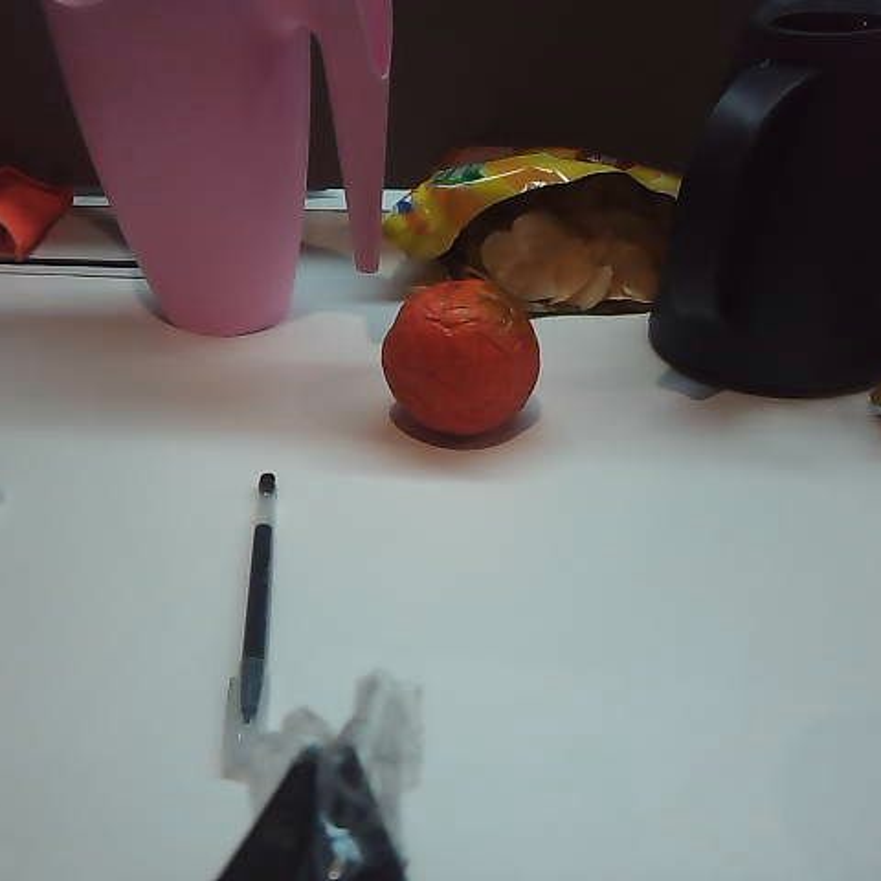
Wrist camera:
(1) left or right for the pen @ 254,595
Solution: Left, that's it.
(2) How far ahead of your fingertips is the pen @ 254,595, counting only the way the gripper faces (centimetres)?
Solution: Roughly 17.0 centimetres ahead of the tips.
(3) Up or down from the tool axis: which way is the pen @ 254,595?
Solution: Move down.
